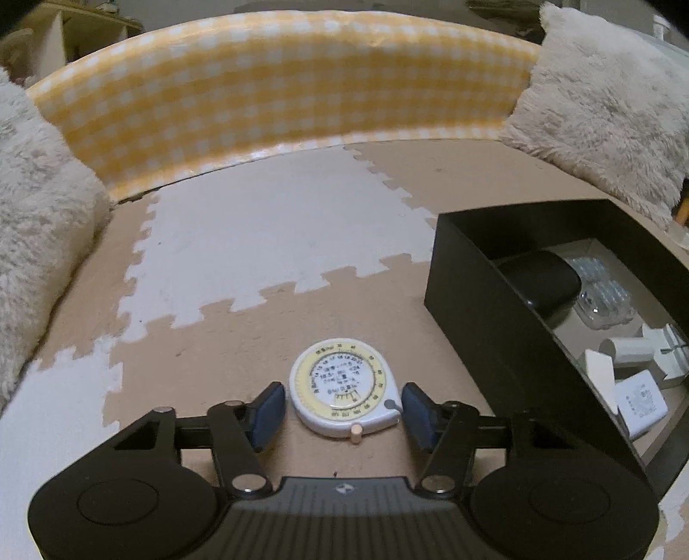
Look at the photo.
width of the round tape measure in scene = 5 centimeters
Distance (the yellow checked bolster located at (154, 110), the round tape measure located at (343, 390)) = 41 centimeters
